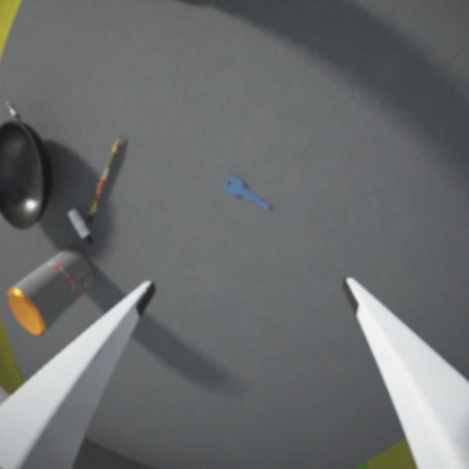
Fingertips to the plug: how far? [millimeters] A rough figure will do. 273
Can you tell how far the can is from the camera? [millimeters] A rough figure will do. 226
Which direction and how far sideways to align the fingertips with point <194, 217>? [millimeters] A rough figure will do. left by 67
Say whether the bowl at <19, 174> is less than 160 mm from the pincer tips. No.
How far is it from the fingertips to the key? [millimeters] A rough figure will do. 151
